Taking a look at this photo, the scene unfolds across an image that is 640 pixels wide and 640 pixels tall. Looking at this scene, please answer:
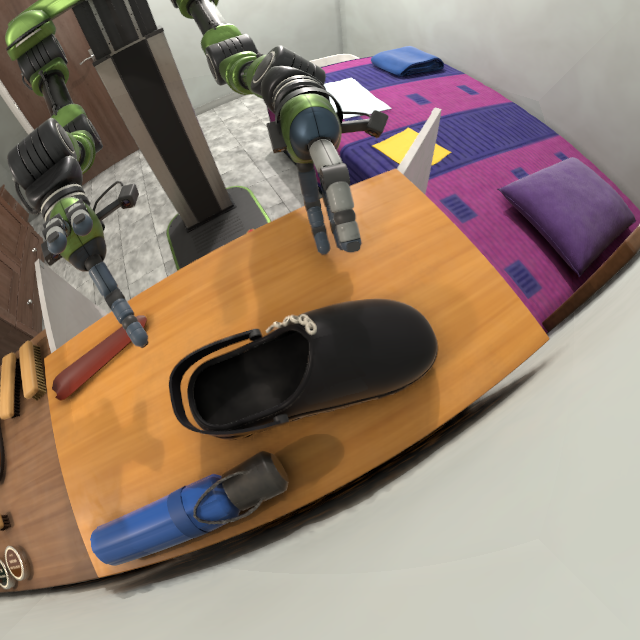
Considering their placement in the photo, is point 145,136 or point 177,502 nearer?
point 177,502

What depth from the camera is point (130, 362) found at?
1.201ft

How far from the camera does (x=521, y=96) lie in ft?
4.249

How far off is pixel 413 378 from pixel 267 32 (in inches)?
123.58

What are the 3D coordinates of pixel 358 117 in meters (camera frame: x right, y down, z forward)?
(0.181, -0.953, 1.312)

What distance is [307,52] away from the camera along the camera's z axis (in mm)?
2346

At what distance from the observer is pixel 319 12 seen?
6.565 ft

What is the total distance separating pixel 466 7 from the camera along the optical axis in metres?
1.138

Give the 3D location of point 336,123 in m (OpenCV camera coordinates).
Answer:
(0.015, -0.178, 0.256)

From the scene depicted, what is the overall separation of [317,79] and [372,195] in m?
0.191

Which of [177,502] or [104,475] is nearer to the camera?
[177,502]

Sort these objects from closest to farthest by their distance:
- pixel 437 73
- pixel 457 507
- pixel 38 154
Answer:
pixel 457 507, pixel 38 154, pixel 437 73

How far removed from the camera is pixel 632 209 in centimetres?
98.4

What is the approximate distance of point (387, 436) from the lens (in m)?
0.306

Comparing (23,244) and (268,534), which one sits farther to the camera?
(23,244)

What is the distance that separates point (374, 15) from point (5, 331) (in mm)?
3477

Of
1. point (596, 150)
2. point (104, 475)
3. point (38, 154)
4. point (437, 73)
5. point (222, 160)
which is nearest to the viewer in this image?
point (38, 154)

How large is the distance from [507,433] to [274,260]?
33.1cm

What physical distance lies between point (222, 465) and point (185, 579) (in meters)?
0.129

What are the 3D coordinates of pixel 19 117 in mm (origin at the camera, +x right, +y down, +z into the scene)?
(-2317, -1562, 1354)

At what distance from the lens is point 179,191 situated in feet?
3.984

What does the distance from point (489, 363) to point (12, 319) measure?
7.232 feet

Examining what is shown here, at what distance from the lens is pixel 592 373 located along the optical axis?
5.13 inches
